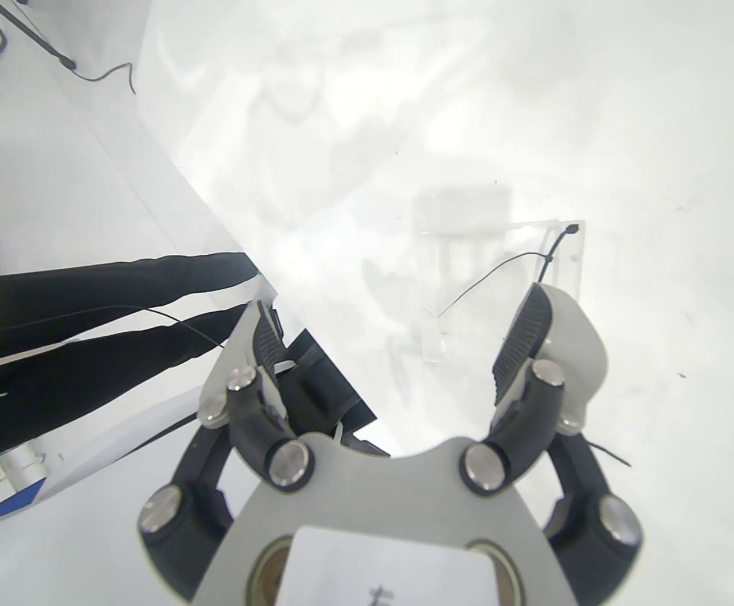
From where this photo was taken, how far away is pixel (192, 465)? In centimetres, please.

6.8 cm

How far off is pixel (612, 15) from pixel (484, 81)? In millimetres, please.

68 mm

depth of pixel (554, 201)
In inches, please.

6.5 in

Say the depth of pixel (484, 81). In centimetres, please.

16.7 cm

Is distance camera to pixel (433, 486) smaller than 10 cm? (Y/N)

Y

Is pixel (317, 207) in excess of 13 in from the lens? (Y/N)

N

